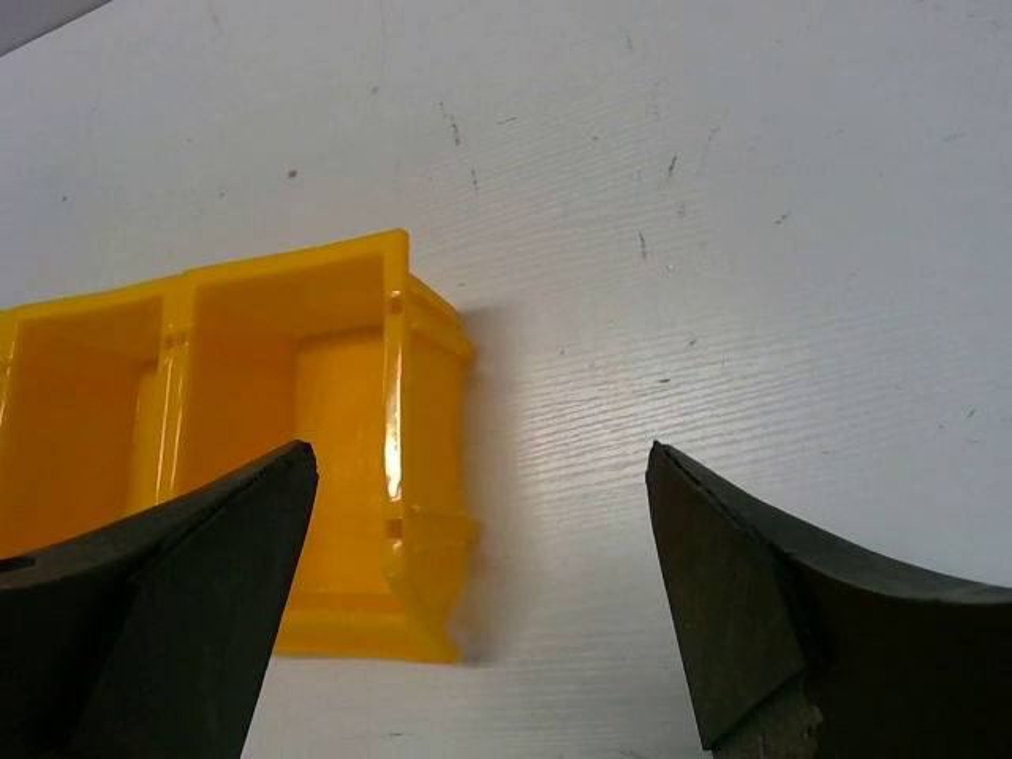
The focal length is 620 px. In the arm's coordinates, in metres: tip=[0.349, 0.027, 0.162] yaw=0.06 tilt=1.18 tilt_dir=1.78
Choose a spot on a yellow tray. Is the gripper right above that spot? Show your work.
Yellow tray: pixel (261, 348)
Where the gripper would land: (601, 505)
Offset right in the image ≈ -0.170 m
Offset up in the image ≈ 0.082 m
Image right, in the arm's axes = (cos(yaw), sin(yaw)) = (cos(0.06), sin(0.06)) = (0.998, 0.060)
Image up, in the arm's axes = (-sin(yaw), cos(yaw)) = (-0.060, 0.998)
Move = offset right × image right + offset up × image up = -0.170 × (0.998, 0.060) + 0.082 × (-0.060, 0.998) = (-0.175, 0.072) m
Target = tip + move = (0.349, 0.027) + (-0.175, 0.072) = (0.174, 0.099) m
Length of the move = √((-0.175)² + 0.072²) = 0.189 m
Lined up (within 0.02 m)? 0.189 ≥ 0.02, so no
